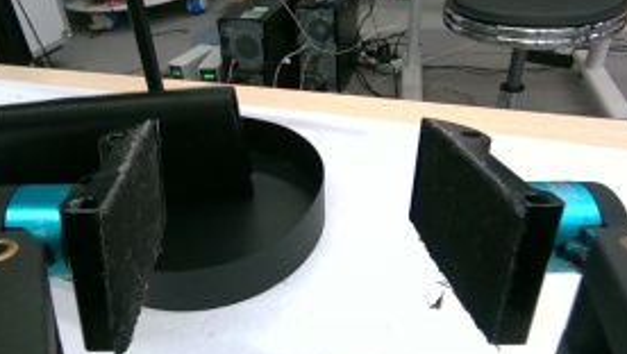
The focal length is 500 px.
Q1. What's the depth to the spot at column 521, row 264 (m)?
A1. About 0.081 meters.

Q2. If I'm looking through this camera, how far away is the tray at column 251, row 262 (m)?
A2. Maybe 0.240 meters.

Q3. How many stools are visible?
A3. One, partly in view

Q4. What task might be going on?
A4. The open gripper may be about to pick up or place something at the table, but the exact task isn't clear.

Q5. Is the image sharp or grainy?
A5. It is a bit soft and low in resolution, but the main objects are easy to make out.

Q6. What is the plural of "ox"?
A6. Oxen

